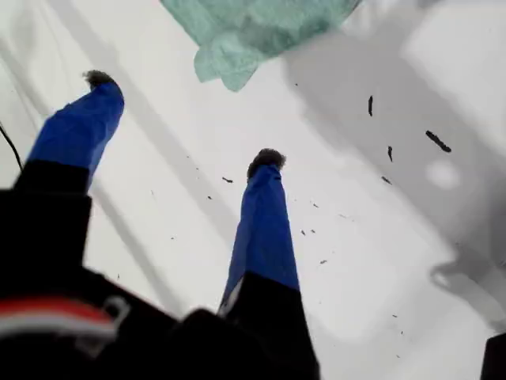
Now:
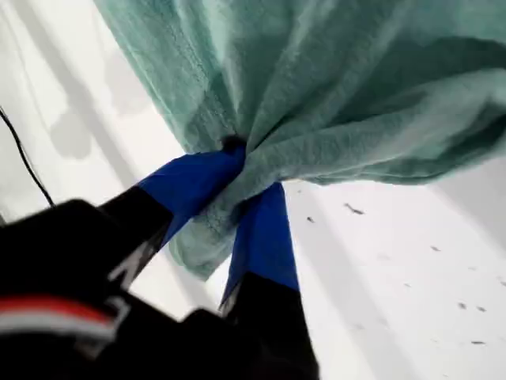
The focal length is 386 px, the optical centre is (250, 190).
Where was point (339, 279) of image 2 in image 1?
[231, 229]
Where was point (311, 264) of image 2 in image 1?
[213, 224]
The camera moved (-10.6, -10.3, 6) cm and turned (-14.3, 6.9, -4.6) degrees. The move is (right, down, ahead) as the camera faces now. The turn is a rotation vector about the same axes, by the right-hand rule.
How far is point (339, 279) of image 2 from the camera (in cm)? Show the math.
Match in image 1: (231, 229)
Lens distortion: small
Corrected for the turn = (231, 229) rotated by (14.3, -6.9, 4.6) degrees = (184, 128)
Shift in x = 184 − 339 = -155 px
Pixels from centre = 184 − 250 = -66 px
Depth = (focal length × move right − pixels from centre × move ahead) / shift = (386 × (-10.6) − (-66) × 6) / (-155) = (-4091.6 − (-396)) / (-155) = -3695.6 / (-155) = 23.8 cm
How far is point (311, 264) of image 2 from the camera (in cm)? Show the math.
Match in image 1: (213, 224)
Lens distortion: small
Corrected for the turn = (213, 224) rotated by (14.3, -6.9, 4.6) degrees = (166, 122)
Shift in x = 166 − 311 = -145 px
Pixels from centre = 166 − 250 = -84 px
Depth = (focal length × move right − pixels from centre × move ahead) / shift = (386 × (-10.6) − (-84) × 6) / (-145) = (-4091.6 − (-504)) / (-145) = -3587.6 / (-145) = 24.7 cm
